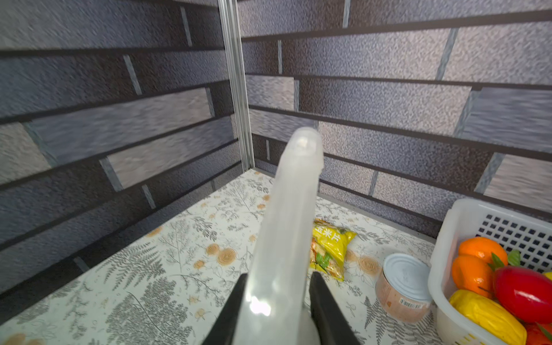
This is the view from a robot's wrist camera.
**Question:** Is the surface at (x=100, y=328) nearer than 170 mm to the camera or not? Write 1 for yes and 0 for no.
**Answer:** 0

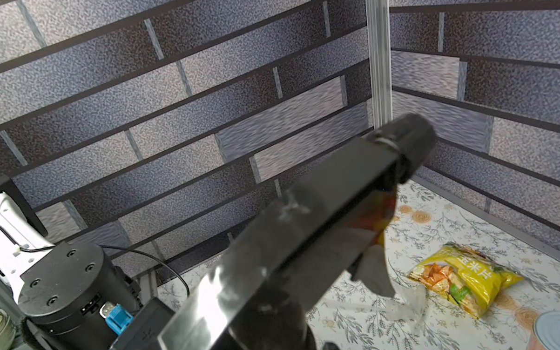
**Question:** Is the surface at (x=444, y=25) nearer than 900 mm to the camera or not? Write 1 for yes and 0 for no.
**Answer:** 1

